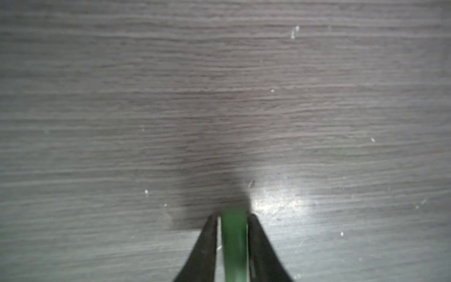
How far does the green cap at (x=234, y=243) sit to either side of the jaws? Looks like 2mm to the right.
